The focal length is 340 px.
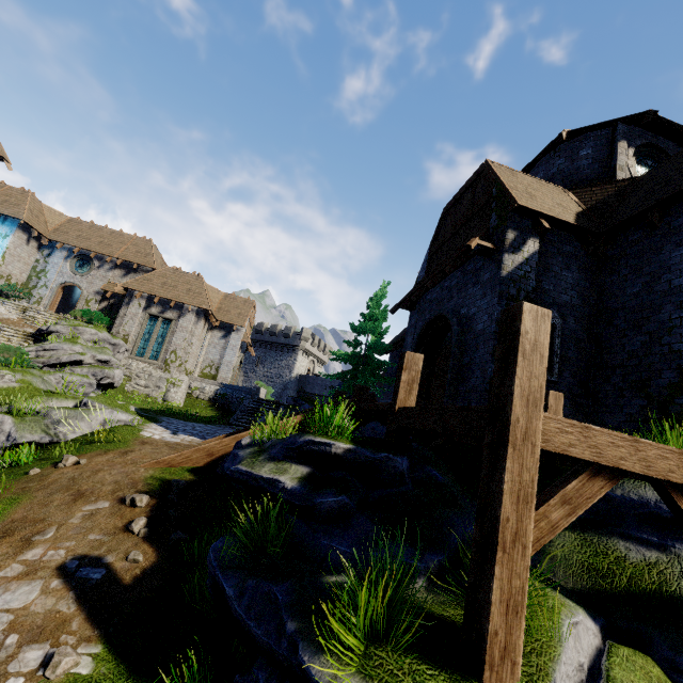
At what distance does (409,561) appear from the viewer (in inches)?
146

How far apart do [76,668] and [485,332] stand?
9.20 metres

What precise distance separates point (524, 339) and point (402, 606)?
279 cm

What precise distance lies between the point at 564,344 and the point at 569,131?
9252 millimetres

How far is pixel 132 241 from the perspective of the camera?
31594 mm

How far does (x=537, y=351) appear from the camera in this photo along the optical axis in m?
3.30

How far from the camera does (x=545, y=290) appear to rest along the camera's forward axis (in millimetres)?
9180

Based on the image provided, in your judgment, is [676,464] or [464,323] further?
[464,323]

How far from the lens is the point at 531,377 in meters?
3.23

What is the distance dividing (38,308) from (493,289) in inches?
1203

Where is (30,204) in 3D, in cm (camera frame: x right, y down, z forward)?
(-2529, -1115, 2777)

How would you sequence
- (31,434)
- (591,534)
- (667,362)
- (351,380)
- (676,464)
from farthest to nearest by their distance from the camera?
(351,380), (31,434), (667,362), (591,534), (676,464)

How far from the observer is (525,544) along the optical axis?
9.56 ft

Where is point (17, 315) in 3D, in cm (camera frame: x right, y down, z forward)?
(-2218, -179, 2339)

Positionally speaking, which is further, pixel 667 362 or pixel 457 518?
pixel 667 362

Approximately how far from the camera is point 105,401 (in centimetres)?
1137

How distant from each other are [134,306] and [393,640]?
29348 mm

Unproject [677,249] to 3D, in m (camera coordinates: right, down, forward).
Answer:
(7.55, -2.08, 7.68)

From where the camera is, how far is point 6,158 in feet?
98.4

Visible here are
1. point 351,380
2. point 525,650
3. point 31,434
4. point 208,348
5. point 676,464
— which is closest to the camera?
point 525,650

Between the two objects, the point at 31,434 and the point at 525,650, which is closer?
the point at 525,650

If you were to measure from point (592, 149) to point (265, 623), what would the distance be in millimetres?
16552

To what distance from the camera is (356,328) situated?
924 inches
